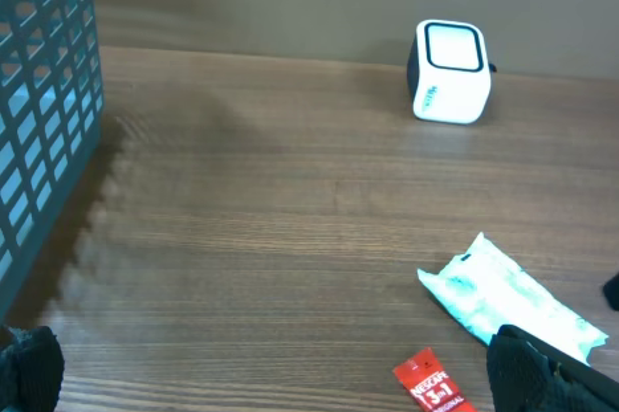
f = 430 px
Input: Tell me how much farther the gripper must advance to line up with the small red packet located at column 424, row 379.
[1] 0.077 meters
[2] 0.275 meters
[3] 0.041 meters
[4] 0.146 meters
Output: 4
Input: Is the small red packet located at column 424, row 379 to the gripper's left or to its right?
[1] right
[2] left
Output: 1
